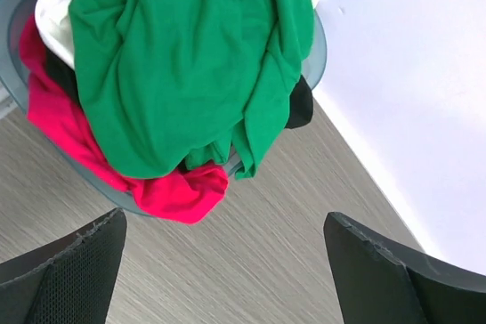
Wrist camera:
What's the sideways correction so the jaws line up with the basket at [2, 42]? Give it in cm. Roughly is fine.
19 cm to the left, more or less.
Along the tool's pointing axis, how far past the tip is the basket at [2, 42]? Give it in cm. Roughly is fine.
Roughly 19 cm ahead of the tips.
